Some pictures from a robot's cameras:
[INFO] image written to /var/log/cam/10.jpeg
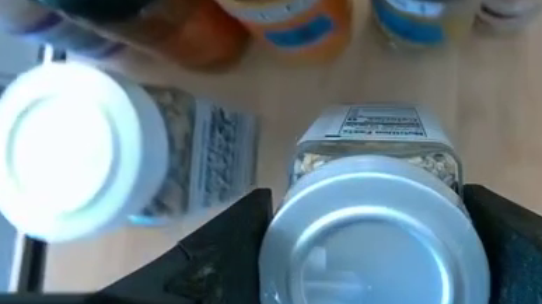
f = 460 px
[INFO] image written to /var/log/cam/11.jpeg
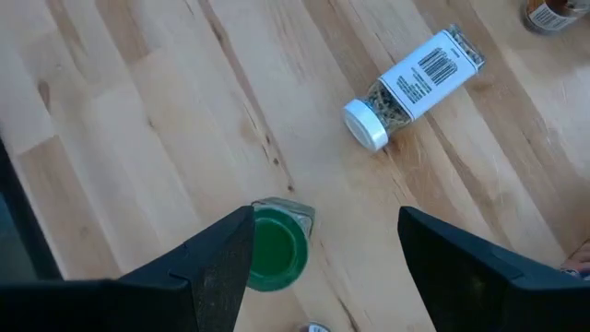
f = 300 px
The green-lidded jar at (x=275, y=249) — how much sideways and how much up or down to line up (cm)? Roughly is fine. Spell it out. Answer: two centimetres left and four centimetres down
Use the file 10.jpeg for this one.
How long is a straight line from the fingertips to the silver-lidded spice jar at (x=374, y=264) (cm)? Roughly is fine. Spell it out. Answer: three centimetres
